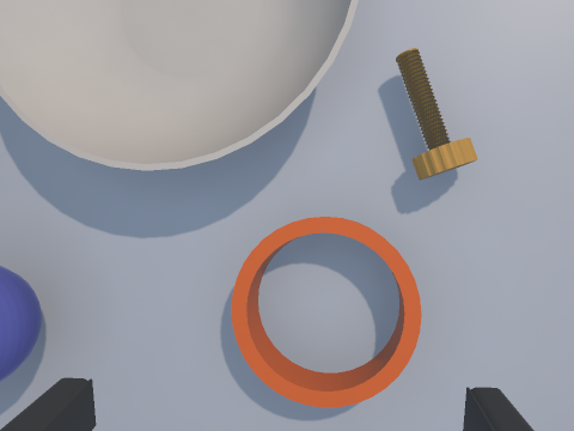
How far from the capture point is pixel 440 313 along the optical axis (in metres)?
0.21

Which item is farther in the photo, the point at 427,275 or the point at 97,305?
the point at 97,305

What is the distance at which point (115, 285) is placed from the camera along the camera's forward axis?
24.5 centimetres

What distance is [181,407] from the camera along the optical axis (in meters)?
0.24

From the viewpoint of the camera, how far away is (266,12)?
22.6 centimetres

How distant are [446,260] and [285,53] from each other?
0.14m

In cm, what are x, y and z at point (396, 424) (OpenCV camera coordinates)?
(5.8, 11.0, 21.8)

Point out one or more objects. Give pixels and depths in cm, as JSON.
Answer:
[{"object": "bolt", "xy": [431, 122], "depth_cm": 19.8}]

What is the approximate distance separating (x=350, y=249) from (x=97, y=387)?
16.5 centimetres

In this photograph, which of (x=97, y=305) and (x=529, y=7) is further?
(x=97, y=305)

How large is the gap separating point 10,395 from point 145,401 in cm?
8.3

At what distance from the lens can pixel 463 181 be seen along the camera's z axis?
213mm

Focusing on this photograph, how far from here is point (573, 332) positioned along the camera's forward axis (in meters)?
0.20

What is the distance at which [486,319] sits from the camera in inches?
8.28

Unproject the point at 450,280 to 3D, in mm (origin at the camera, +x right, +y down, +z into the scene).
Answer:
(85, 34, 213)

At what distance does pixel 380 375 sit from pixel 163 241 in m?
0.14

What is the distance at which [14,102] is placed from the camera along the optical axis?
0.20 meters

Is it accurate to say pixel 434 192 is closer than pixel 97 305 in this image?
Yes
